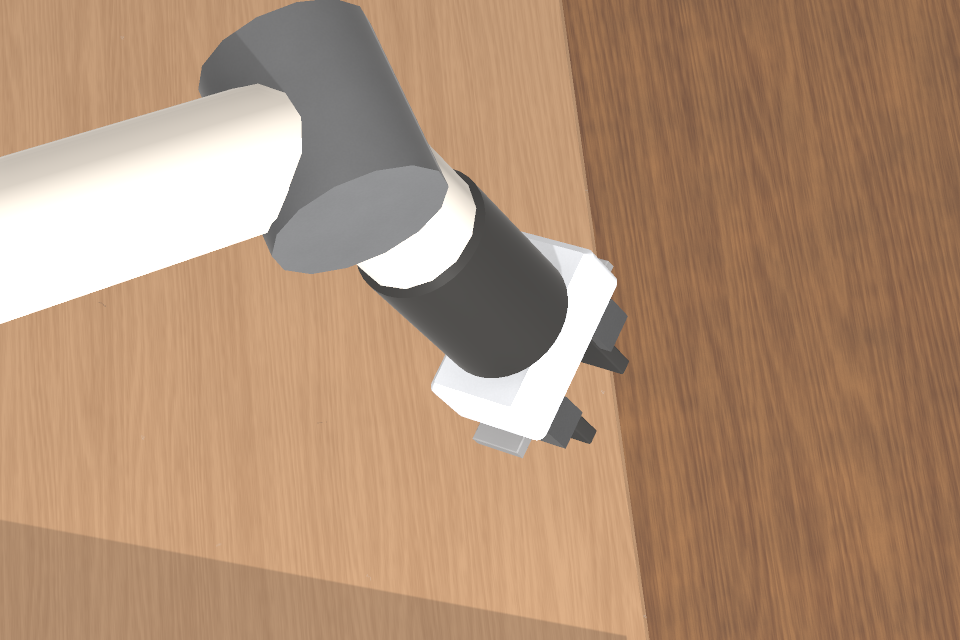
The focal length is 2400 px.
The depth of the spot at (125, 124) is 0.8 m.
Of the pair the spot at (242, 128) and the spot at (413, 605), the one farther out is the spot at (413, 605).
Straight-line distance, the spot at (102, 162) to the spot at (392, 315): 0.6 m.
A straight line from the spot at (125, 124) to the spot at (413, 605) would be 0.6 m long.
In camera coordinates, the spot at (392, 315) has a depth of 1.4 m.
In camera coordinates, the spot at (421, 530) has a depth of 1.3 m.
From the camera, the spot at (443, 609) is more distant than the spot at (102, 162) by 0.5 m.
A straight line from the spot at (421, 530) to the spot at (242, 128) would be 0.5 m long.
